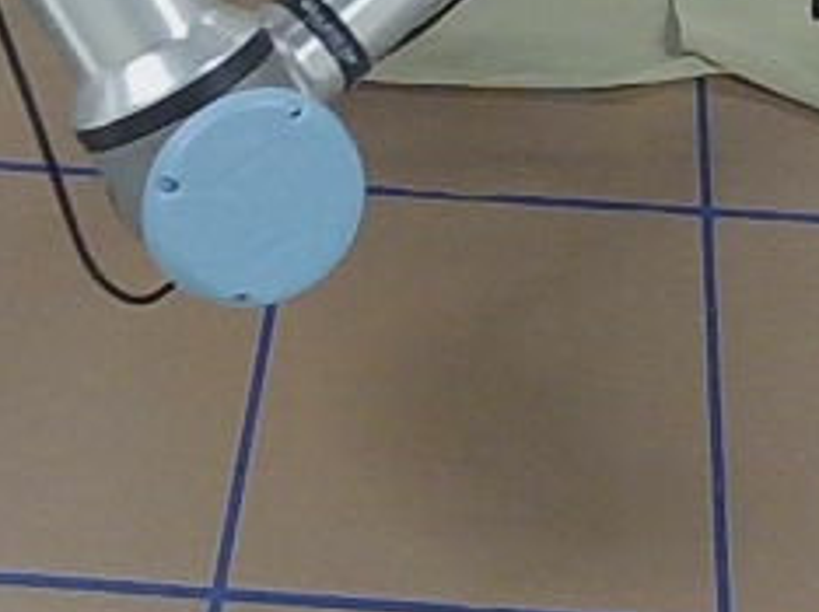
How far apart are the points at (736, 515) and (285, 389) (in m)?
0.40
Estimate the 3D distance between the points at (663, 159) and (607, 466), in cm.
33.7
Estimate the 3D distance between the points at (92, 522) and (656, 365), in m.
0.49
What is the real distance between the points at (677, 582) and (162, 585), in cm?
40.8
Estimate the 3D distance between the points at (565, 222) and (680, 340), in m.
0.16
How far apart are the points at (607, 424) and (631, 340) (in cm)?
8.9
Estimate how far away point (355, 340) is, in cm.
115.4
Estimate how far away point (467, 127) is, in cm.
129.8
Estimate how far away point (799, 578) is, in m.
1.03
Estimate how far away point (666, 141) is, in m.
1.29
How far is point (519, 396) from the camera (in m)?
1.12
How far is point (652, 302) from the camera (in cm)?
118.0
